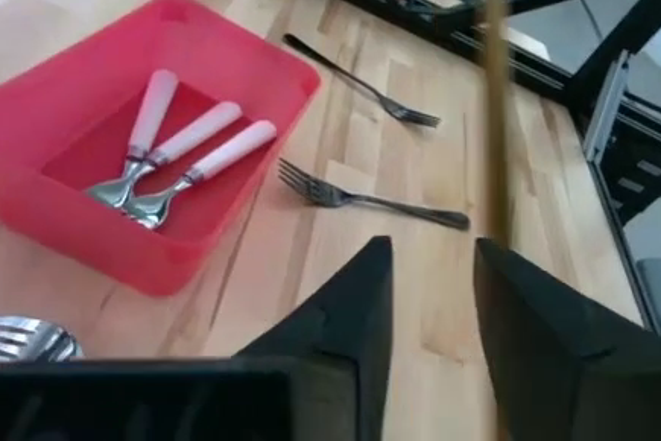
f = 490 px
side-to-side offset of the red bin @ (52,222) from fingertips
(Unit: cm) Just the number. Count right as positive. -17.7
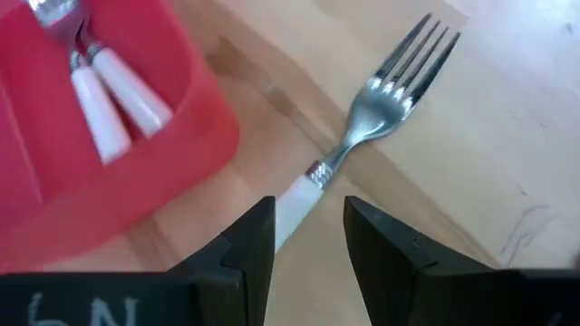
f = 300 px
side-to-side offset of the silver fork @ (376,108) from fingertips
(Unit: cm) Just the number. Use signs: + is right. +3.0
